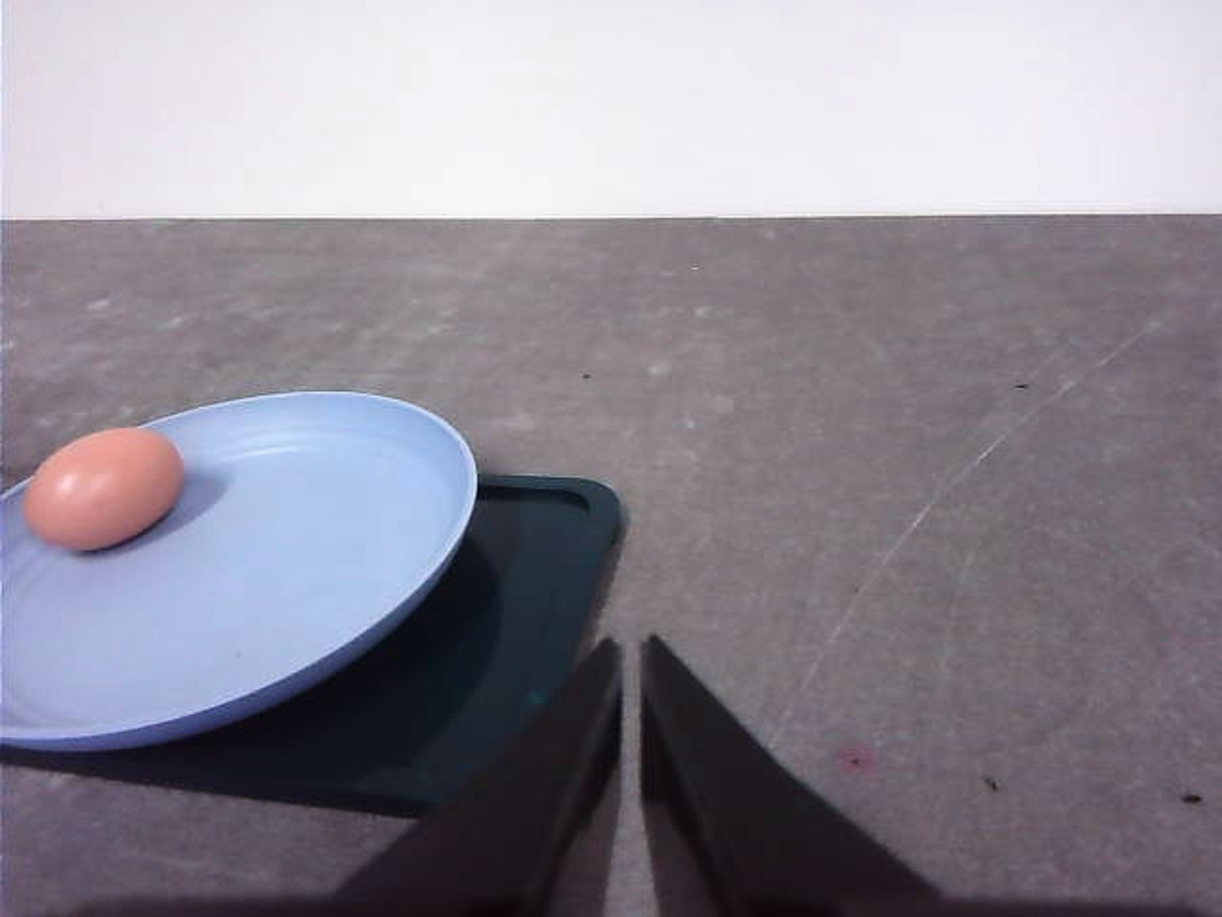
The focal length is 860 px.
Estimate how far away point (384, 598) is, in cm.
31.1
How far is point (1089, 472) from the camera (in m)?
0.372
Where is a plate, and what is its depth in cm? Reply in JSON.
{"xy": [308, 554], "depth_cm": 33.8}
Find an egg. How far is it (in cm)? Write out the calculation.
Location: (105, 488)
Opposite edges: (78, 438), (128, 539)
Apparent size = √((128 - 78)² + (539 - 438)²) = 113 px
Real size ≈ 4.4 cm
Depth = focal length × real size / apparent size = 860 × 4.4 / 113 = 33.5 cm
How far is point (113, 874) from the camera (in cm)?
23.6
